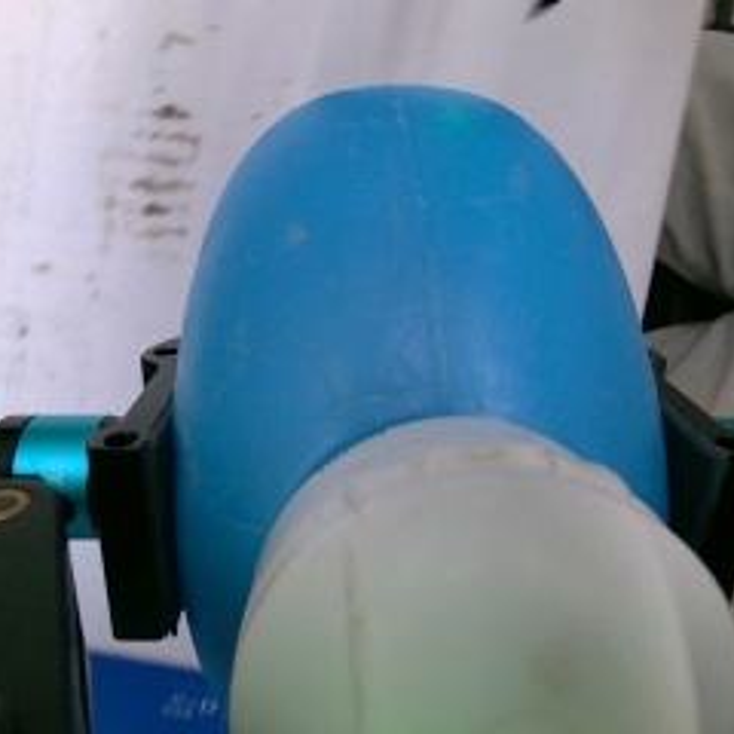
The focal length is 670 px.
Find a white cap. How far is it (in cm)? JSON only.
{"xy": [481, 600], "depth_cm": 5.2}
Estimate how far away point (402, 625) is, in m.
0.052
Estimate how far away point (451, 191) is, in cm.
8.4
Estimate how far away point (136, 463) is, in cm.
8.0
